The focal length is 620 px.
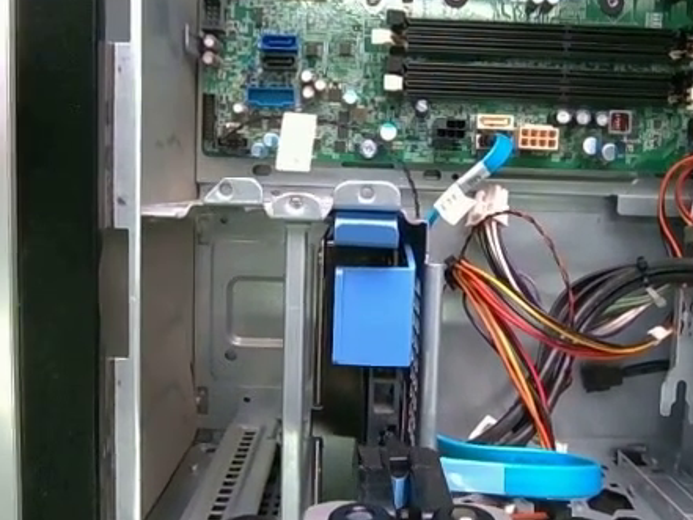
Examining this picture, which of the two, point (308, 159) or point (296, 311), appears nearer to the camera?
point (296, 311)

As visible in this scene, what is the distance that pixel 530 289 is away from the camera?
11.44 inches

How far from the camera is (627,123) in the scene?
29.2cm

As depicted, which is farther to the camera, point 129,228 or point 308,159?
point 308,159

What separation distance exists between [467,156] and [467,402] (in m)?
0.128

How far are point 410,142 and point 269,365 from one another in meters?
0.136

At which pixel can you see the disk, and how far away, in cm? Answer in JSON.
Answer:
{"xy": [374, 307], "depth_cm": 16.5}

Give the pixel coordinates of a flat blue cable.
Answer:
[516, 472]

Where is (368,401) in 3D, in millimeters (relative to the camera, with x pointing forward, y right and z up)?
(172, 6, -39)

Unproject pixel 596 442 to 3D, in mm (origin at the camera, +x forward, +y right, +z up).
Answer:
(333, 134, -98)

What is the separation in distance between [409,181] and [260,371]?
12.5cm

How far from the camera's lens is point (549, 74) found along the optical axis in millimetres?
290

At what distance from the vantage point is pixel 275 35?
28.7cm

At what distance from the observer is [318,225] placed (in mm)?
170

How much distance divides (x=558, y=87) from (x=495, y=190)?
5.7 cm

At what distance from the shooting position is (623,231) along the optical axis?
31.4 centimetres

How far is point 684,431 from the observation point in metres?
0.318

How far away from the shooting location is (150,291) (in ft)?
0.807

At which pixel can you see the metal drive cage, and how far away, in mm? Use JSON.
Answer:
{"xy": [241, 324], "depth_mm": 325}

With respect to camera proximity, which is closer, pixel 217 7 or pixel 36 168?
pixel 36 168
